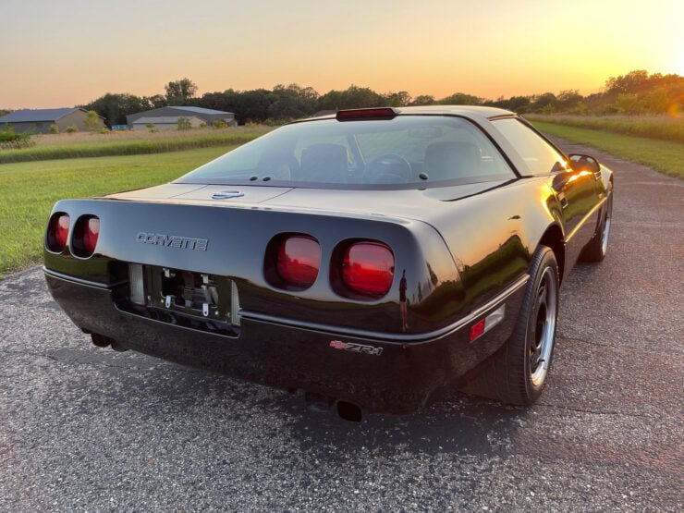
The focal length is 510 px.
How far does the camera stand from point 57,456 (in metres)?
2.00

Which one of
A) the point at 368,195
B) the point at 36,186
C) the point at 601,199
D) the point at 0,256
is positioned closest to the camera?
the point at 368,195

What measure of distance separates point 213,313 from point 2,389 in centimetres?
151

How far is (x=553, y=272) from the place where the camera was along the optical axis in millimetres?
2418

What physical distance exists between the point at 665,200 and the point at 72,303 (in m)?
8.45

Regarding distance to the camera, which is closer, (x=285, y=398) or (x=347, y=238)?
(x=347, y=238)

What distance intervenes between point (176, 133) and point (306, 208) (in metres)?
42.3

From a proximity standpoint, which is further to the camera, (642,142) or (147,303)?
(642,142)

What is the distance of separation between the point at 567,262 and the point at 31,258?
5.06m

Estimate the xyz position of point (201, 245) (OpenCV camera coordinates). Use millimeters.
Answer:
(-480, -38, 1729)

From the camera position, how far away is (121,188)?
1212 cm

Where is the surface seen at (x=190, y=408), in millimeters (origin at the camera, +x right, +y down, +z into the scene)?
(-688, 690, 2312)

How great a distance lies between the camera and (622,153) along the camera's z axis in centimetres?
1662

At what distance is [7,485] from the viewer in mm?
1845

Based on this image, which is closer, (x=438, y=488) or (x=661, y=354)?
(x=438, y=488)

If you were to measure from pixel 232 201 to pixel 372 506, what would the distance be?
1166 mm

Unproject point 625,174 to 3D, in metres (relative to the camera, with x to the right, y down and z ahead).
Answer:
(6.39, -1.86, 11.46)

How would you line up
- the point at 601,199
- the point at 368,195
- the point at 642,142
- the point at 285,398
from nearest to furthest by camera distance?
the point at 368,195, the point at 285,398, the point at 601,199, the point at 642,142

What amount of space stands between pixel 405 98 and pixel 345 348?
223 ft

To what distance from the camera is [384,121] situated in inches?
104

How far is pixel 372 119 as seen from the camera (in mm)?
2707

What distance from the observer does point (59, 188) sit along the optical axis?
12516 mm

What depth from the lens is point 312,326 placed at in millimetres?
1569
